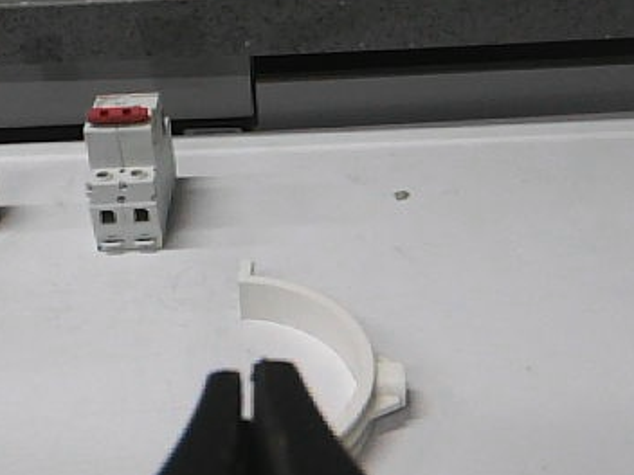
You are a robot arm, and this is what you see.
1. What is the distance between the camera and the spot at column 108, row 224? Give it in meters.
0.451
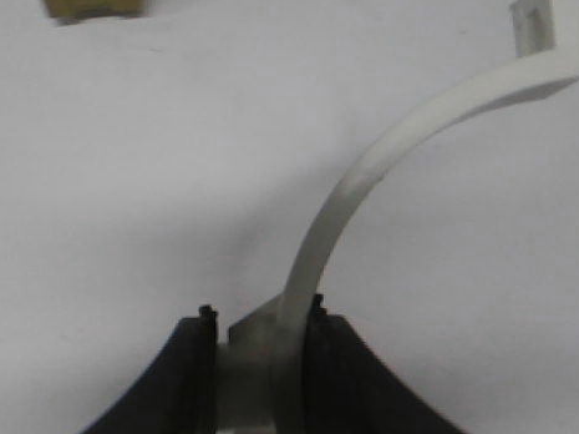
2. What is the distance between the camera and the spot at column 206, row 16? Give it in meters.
0.238
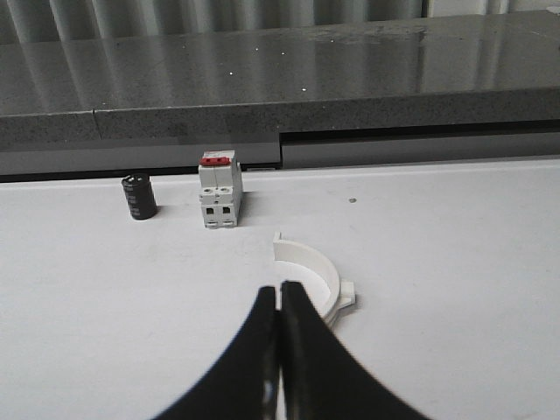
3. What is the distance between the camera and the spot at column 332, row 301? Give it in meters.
0.334
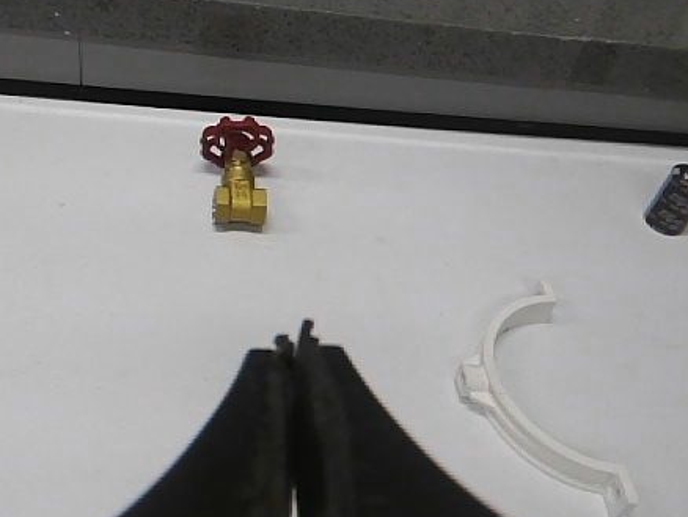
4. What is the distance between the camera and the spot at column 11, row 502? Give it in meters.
0.352
